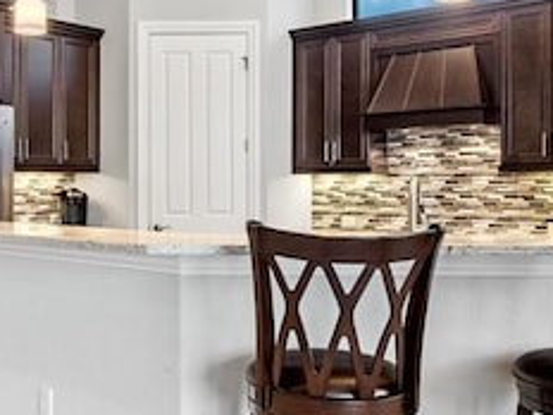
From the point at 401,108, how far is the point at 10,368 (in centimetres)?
330

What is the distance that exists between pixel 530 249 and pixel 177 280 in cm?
98

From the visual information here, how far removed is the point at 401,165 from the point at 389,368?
3713mm

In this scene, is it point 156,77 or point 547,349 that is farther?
point 156,77

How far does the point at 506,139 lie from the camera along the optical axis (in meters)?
5.17

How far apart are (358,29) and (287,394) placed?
3.98 meters

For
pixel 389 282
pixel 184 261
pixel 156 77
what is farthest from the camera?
pixel 156 77

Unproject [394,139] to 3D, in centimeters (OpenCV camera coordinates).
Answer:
(78, -48, 581)

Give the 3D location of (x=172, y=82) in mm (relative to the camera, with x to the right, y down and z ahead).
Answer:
(-755, -901, 5601)

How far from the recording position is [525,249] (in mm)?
2338

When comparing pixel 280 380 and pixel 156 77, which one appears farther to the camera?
pixel 156 77

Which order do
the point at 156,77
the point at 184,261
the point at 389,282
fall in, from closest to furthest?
the point at 389,282, the point at 184,261, the point at 156,77

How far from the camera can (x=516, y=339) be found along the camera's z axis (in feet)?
8.48

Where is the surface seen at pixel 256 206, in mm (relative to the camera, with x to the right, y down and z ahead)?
(-168, -9, 5711)

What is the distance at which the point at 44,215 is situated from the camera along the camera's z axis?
18.7 feet

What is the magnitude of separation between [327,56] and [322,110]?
15.2 inches

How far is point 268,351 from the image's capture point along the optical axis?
209 centimetres

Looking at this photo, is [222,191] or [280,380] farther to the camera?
[222,191]

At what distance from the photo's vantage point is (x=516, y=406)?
2574 mm

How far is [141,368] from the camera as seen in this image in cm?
249

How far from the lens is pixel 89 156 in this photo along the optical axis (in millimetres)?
5718

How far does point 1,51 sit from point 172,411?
10.4ft

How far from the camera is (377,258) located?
1.96m
